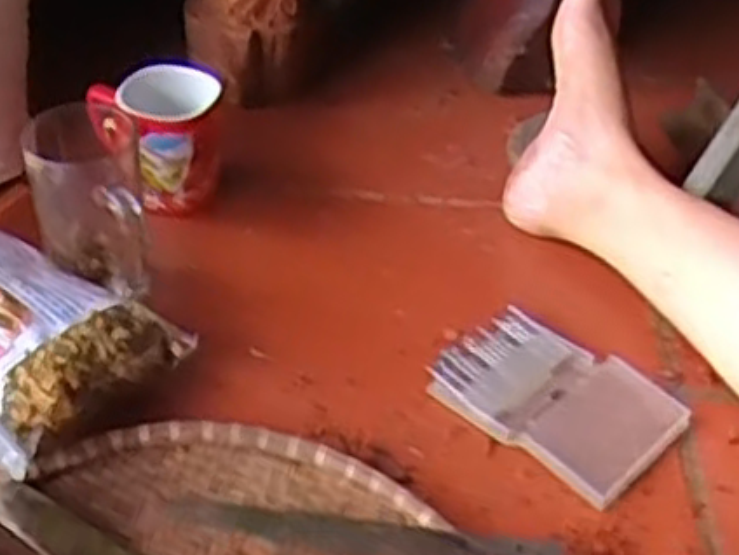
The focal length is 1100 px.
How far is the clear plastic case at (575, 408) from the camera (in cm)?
68.5
